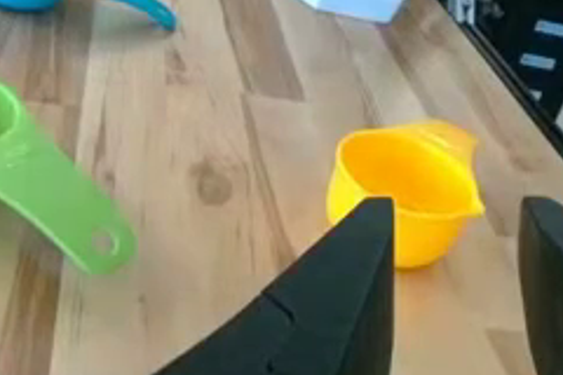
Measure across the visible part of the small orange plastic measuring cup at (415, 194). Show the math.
Physical size ~ 7.6 cm
Endpoints: (326, 204), (478, 188)
Size in the image = sqrt((478 - 326)**2 + (204 - 188)**2) = 153 px
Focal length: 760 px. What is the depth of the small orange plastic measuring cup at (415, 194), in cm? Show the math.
Distance = focal length * physical size / size in the image = 760 * 7.6 / 153 = 37.8 cm
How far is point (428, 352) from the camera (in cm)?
33.0
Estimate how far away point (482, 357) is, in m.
0.338
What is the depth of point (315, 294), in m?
0.074
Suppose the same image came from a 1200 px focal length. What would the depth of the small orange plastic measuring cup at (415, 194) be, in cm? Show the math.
Distance = focal length * physical size / size in the image = 1200 * 7.6 / 153 = 59.6 cm
